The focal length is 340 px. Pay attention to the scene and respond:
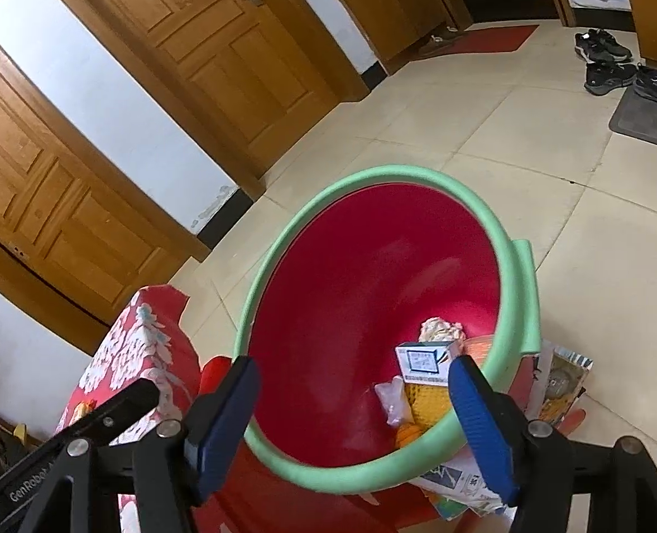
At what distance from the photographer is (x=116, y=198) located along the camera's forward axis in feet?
5.301

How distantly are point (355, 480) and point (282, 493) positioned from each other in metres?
0.171

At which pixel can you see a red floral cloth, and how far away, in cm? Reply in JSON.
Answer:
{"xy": [128, 349], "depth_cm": 39.0}

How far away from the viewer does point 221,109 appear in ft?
5.735

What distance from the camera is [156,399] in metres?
0.164

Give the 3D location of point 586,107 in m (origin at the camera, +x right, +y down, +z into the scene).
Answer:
(0.883, -0.565, 0.847)

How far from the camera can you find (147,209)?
5.137 feet

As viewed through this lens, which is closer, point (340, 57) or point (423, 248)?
point (423, 248)

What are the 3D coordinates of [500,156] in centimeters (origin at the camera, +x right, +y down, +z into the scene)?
(55.2, -36.3, 97.4)

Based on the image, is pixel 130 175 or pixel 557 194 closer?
pixel 557 194

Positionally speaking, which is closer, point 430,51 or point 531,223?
point 531,223

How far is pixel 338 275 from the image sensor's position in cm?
36.1

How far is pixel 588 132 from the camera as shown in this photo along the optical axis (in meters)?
0.790

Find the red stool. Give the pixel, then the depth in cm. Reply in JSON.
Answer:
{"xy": [307, 516], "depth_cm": 25.7}

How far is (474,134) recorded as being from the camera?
3.667 feet

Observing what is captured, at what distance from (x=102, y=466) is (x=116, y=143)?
1747 millimetres

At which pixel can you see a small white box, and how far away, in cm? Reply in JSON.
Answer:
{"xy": [424, 360], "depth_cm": 37.3}

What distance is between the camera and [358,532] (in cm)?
25.3

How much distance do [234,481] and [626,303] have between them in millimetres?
749

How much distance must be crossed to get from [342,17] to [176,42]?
3.158 feet
